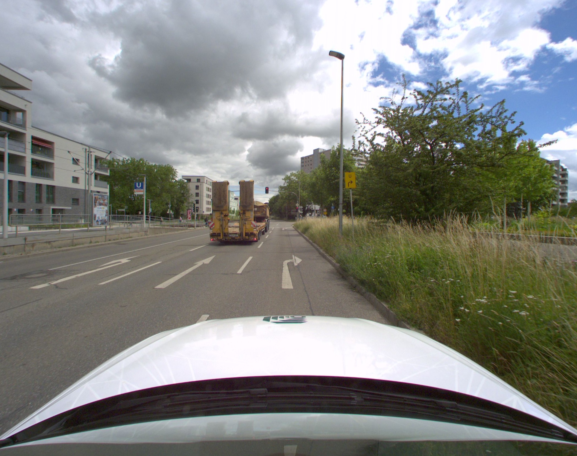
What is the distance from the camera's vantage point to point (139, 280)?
6.43 meters

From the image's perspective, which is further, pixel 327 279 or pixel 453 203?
pixel 453 203

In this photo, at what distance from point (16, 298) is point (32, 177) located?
1572 inches

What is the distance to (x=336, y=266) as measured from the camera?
773 centimetres

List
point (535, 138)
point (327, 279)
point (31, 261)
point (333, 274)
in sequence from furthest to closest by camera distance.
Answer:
point (535, 138), point (31, 261), point (333, 274), point (327, 279)

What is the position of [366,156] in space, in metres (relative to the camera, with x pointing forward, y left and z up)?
(12.49, -3.72, 3.38)

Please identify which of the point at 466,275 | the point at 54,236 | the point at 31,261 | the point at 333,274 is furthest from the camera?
the point at 54,236

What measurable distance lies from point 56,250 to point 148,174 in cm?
6837

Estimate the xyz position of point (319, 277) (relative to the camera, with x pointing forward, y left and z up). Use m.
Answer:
(6.62, -0.76, -1.20)

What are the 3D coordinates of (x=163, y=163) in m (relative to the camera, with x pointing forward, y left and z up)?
(72.86, 35.51, 18.00)

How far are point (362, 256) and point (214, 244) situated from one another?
1029 cm

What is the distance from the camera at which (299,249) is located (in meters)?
12.0

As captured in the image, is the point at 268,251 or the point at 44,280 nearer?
the point at 44,280

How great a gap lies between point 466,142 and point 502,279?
8114mm

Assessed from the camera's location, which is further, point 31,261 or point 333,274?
point 31,261

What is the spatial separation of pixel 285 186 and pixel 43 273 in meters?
72.5

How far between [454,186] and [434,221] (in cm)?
290

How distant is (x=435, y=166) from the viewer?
31.4 ft

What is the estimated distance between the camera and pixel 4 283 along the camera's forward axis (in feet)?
20.4

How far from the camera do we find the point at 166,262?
8.99 metres

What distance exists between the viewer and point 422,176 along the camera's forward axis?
33.5 ft

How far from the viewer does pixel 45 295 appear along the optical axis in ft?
17.0

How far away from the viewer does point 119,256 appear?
34.6ft
